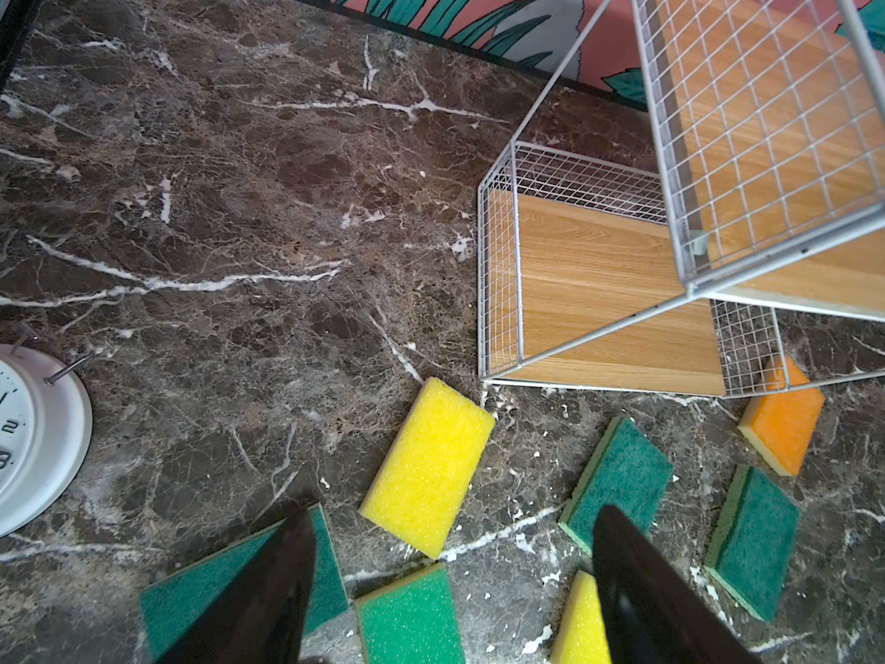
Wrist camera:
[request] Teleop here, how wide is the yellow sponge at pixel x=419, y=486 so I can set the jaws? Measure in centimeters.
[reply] 7.1 centimeters.
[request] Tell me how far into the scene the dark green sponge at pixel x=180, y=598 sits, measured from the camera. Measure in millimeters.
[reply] 268 millimeters.
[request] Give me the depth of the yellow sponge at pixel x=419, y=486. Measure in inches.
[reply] 13.2 inches.
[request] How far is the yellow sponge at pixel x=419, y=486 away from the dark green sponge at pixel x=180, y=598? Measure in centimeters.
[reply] 16.7 centimeters.
